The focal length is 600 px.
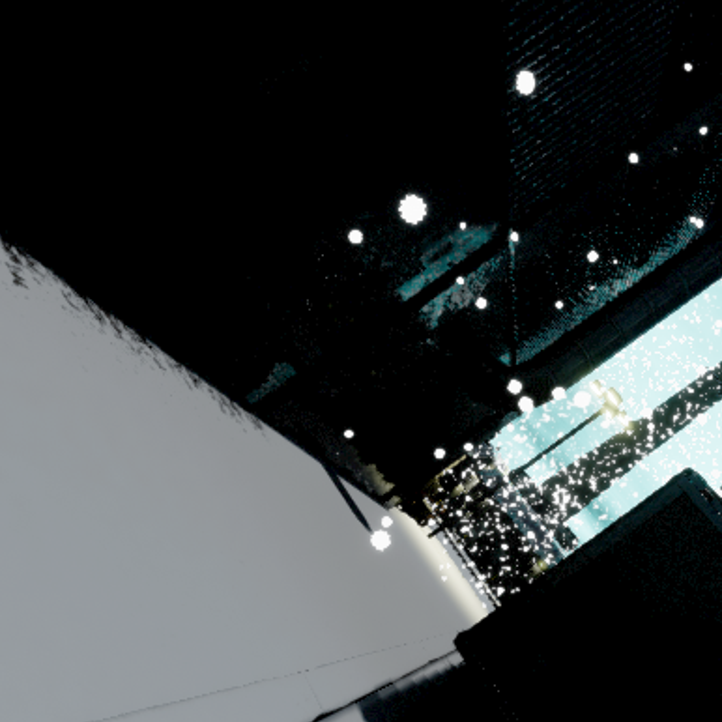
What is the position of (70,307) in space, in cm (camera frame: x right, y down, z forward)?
(-243, -39, 564)

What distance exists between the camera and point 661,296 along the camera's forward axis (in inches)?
458

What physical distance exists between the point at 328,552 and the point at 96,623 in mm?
4975

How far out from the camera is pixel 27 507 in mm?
3076

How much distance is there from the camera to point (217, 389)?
8485 millimetres

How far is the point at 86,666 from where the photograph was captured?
2572mm

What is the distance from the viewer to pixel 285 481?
825cm

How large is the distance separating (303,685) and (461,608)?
47.8ft

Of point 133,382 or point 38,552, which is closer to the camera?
point 38,552

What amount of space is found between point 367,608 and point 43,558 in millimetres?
5241

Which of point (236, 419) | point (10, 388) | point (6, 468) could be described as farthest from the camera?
point (236, 419)

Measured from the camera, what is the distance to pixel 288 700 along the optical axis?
12.3 ft

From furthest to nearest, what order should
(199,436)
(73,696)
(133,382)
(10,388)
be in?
(199,436) → (133,382) → (10,388) → (73,696)

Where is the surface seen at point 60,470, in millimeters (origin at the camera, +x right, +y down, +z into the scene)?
(-1652, 647, 3568)

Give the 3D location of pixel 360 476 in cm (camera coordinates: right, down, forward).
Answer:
(3, 292, 1470)

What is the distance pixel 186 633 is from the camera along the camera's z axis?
3414 millimetres

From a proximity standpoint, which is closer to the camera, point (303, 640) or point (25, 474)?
point (25, 474)

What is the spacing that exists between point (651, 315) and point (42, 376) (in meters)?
10.9

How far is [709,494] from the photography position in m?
5.18

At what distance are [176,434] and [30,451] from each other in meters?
2.27

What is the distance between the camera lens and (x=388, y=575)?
10284 mm

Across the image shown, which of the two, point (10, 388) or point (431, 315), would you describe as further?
point (431, 315)

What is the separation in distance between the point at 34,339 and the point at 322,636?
10.7 feet
